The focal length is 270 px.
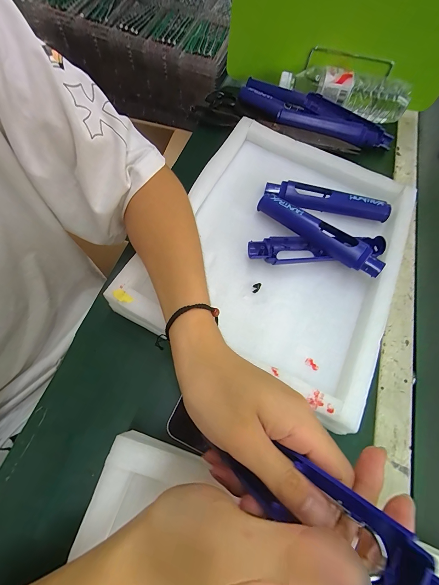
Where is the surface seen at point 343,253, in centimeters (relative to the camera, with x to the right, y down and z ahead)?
(15.1, -4.8, 32.5)

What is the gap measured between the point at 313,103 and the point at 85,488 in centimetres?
62.6

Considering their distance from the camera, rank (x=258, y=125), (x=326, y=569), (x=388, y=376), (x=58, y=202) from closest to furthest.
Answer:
(x=326, y=569) → (x=58, y=202) → (x=388, y=376) → (x=258, y=125)

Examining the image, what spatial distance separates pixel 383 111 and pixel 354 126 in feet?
0.342

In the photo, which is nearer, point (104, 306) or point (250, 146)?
point (104, 306)

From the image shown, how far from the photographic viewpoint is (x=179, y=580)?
136 millimetres

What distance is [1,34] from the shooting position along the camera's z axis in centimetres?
19.4

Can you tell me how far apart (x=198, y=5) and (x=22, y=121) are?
102.3 centimetres

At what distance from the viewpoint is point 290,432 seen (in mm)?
165

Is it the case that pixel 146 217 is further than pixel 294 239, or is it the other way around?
pixel 294 239

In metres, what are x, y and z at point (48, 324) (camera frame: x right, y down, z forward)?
(-0.275, 0.051, 0.432)

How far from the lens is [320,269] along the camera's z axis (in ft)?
1.116

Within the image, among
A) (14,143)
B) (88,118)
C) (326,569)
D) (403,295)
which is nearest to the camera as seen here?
(326,569)

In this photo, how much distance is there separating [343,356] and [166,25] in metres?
1.048

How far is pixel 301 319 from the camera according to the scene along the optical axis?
0.319 meters

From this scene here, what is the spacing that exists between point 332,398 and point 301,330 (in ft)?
0.261

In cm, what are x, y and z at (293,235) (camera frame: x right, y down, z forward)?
(9.6, -7.5, 34.8)

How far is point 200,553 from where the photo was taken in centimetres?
12.8

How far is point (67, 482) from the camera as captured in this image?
0.837 ft

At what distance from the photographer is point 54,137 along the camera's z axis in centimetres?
23.4

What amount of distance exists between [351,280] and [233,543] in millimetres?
286

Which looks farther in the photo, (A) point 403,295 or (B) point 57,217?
(A) point 403,295

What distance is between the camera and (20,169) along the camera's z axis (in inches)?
9.44
